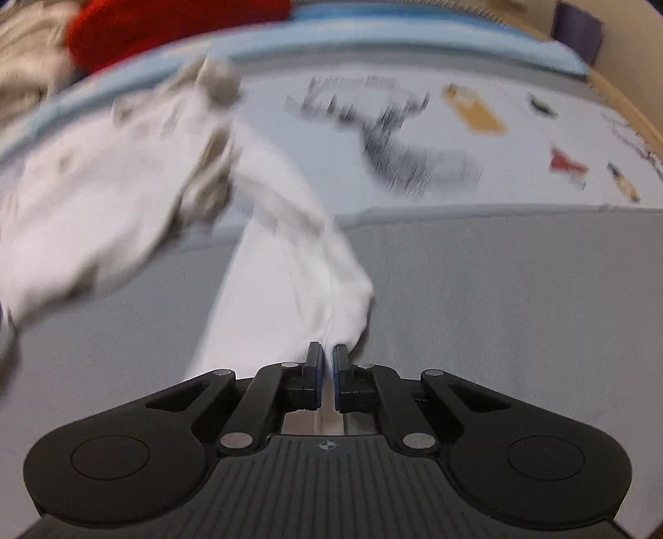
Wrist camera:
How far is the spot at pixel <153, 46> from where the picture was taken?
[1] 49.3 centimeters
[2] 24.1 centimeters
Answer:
1
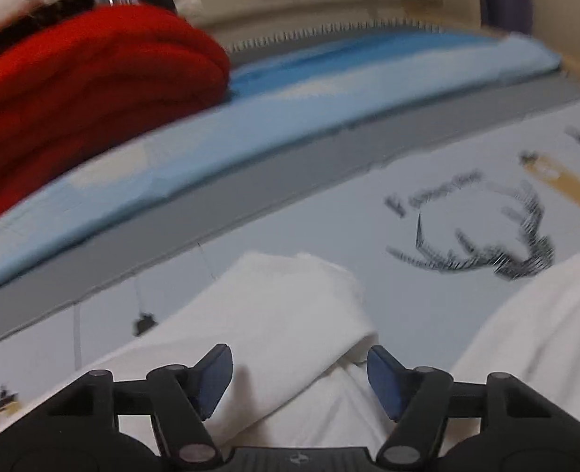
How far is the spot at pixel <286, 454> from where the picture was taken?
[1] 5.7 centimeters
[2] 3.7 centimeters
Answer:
1
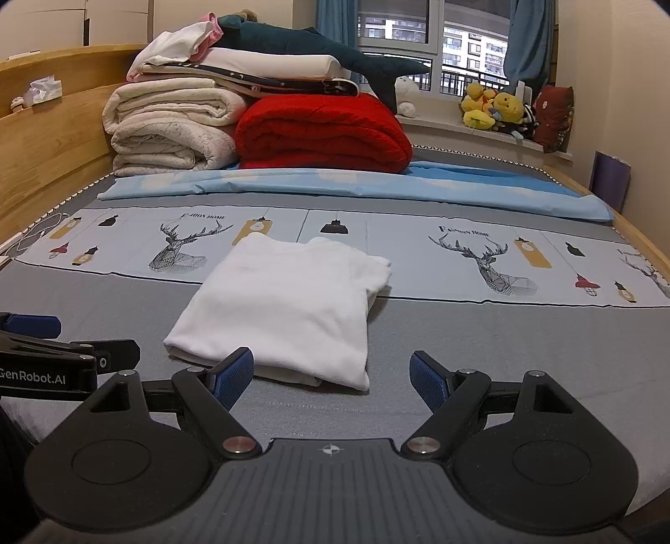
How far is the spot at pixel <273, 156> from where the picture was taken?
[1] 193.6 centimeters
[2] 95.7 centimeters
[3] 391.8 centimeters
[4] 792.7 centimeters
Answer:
2
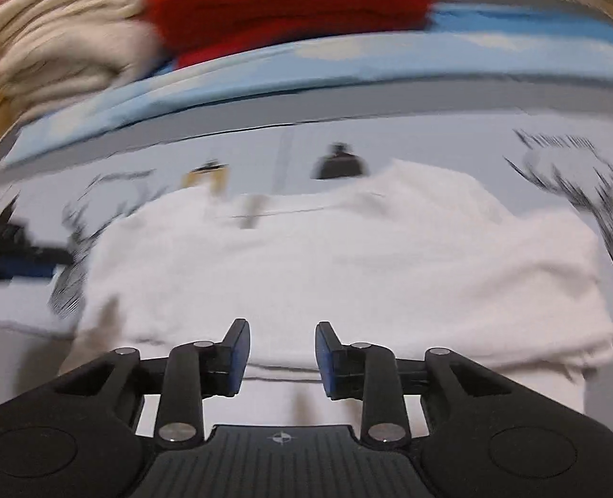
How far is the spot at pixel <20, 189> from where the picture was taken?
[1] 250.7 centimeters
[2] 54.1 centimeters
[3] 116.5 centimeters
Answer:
2
